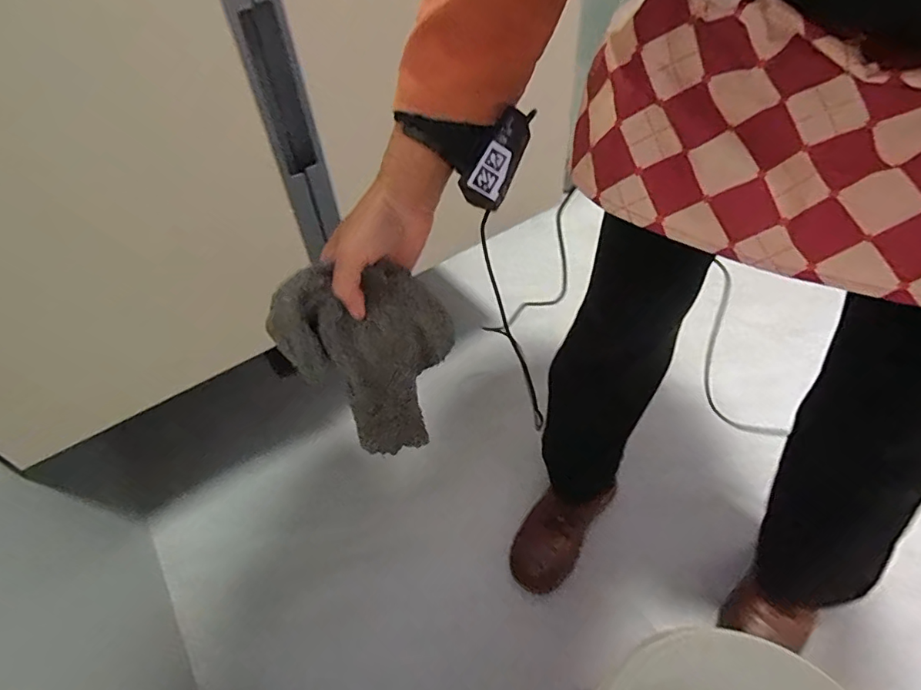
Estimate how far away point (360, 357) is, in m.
0.41
